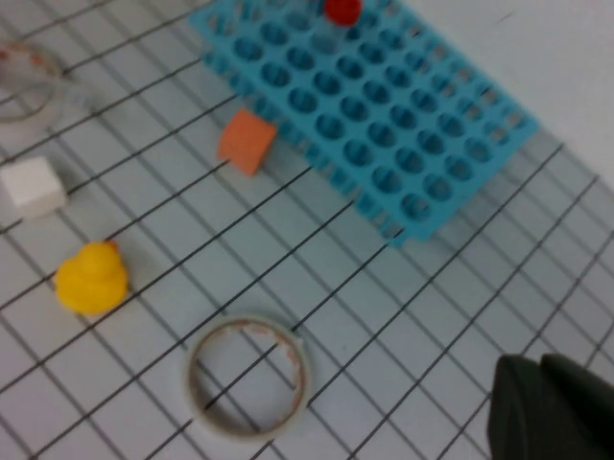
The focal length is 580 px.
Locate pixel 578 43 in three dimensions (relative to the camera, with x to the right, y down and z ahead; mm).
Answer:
(295, -204, 617)

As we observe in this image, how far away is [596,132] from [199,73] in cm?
44.8

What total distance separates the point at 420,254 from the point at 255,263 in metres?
0.165

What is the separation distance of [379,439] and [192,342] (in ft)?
0.553

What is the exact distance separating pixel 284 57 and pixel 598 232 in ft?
1.293

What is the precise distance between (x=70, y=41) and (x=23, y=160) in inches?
5.26

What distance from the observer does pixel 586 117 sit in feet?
2.167

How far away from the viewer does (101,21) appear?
0.556 m

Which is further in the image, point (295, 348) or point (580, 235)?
point (580, 235)

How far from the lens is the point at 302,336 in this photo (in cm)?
48.4

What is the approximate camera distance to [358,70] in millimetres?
571

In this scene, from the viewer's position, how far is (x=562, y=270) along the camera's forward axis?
604 millimetres

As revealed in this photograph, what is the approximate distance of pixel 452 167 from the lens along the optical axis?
55.7 centimetres

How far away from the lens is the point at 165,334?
456mm

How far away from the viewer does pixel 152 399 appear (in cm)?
43.4

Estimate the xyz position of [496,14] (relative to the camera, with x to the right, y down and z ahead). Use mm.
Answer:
(221, -250, 656)

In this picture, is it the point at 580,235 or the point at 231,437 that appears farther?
the point at 580,235

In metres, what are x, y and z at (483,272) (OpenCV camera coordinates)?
(0.181, 0.036, 0.572)

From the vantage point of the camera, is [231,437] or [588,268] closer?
[231,437]

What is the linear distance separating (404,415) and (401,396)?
0.051ft

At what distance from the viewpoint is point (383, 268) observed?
537mm
